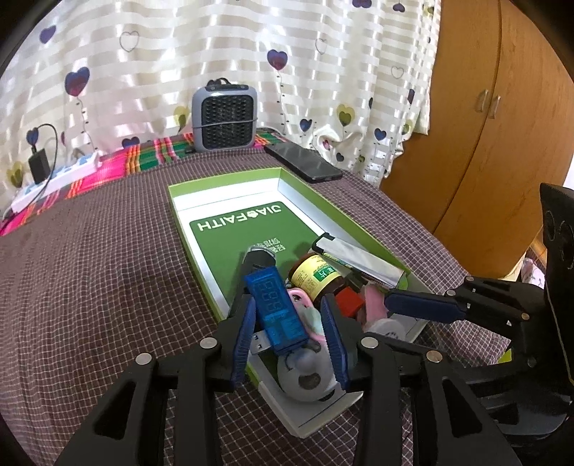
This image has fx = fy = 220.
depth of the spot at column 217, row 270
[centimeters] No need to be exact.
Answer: It's roughly 18 cm from the lens.
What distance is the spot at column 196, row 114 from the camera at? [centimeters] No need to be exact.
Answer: The depth is 30 cm.
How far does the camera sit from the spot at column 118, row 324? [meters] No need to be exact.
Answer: Its depth is about 0.13 m.
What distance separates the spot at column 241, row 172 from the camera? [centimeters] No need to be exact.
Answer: It's about 25 cm away.
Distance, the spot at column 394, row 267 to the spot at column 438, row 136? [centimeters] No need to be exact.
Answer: Estimated: 84 cm.
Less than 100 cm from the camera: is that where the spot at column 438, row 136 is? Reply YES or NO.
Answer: YES
